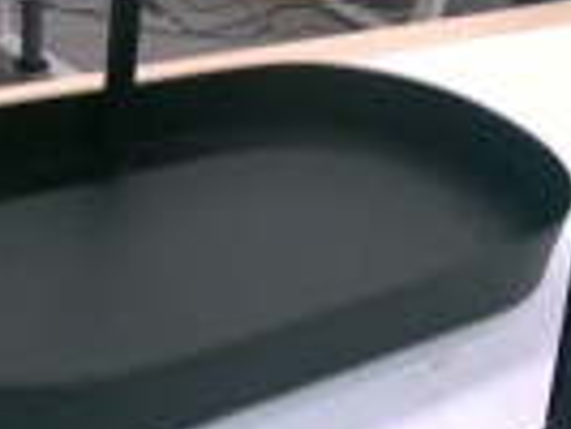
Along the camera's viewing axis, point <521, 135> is 16 in out.
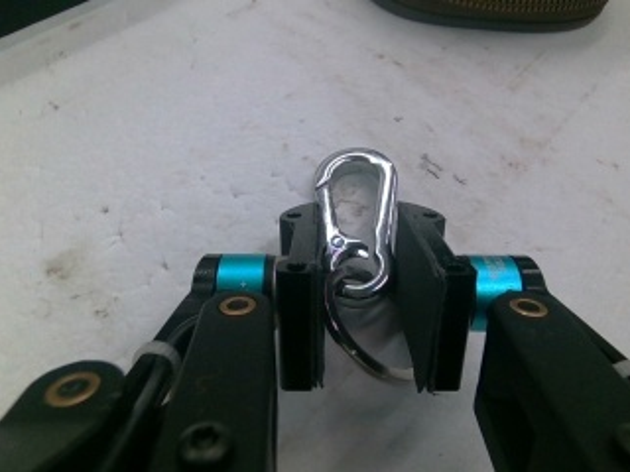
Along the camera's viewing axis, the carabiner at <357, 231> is 4 in out.
